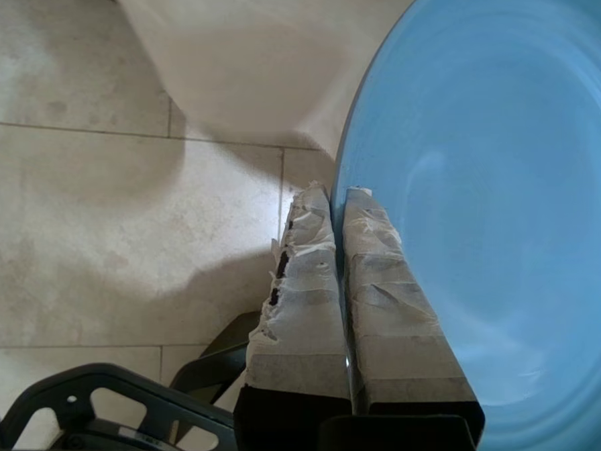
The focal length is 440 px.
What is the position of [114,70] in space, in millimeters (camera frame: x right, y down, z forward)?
(-282, -234, 657)

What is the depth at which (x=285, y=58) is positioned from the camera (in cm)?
32.7

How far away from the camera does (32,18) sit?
2.044 ft

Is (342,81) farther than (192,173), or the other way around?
(192,173)

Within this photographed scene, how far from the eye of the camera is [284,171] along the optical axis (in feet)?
2.41

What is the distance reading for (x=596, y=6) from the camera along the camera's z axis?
0.17 meters

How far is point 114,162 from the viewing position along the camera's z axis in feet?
2.19

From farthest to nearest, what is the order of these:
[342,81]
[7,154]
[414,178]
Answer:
[7,154] → [342,81] → [414,178]

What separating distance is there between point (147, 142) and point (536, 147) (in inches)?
23.89

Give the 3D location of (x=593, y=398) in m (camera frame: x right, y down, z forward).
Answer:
(0.122, 0.072, 0.180)

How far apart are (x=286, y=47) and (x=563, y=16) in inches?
7.59

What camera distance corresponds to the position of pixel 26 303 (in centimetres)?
65.7

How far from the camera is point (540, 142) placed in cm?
18.3

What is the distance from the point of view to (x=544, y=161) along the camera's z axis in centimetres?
18.4

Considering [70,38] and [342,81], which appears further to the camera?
[70,38]

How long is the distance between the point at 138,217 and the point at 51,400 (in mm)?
455

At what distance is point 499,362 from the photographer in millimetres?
178

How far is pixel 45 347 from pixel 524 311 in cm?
70.6

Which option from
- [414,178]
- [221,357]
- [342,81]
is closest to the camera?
[414,178]

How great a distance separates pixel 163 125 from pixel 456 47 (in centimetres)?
59.4

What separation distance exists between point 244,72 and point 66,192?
0.45 m

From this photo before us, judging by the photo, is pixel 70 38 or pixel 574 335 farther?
pixel 70 38

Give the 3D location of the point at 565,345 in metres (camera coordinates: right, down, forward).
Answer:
(0.114, 0.052, 0.187)
